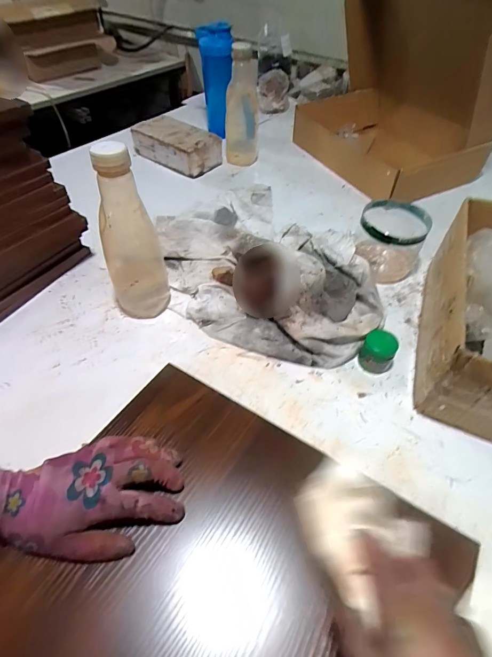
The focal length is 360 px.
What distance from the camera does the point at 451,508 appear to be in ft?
1.221

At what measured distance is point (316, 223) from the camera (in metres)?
0.705

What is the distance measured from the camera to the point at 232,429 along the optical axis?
41.3 cm

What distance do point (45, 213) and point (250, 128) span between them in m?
0.488

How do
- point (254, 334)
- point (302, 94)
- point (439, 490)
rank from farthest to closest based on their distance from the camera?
point (302, 94) → point (254, 334) → point (439, 490)

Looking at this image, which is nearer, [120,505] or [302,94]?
[120,505]

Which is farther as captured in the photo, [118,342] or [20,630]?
[118,342]

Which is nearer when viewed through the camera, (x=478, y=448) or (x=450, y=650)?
(x=450, y=650)

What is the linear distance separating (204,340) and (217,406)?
0.116 m

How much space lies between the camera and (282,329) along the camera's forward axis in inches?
20.02

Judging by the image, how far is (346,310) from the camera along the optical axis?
0.516m

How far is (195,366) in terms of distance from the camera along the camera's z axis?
1.583 ft

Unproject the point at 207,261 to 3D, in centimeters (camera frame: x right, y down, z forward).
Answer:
(-6.2, -10.9, 59.2)

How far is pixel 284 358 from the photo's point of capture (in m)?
0.486

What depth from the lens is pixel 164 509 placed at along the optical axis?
330 millimetres

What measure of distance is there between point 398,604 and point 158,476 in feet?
0.702

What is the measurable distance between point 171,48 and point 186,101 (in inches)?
41.19

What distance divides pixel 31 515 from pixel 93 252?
0.476m

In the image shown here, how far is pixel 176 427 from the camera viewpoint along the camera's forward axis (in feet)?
1.350

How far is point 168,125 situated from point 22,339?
61.8 cm

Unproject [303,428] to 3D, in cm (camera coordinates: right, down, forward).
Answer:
(6.7, 11.6, 42.5)

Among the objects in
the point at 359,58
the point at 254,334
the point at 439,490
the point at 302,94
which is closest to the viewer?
the point at 439,490

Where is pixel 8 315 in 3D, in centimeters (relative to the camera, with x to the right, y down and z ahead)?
(-36.3, -2.0, 55.7)
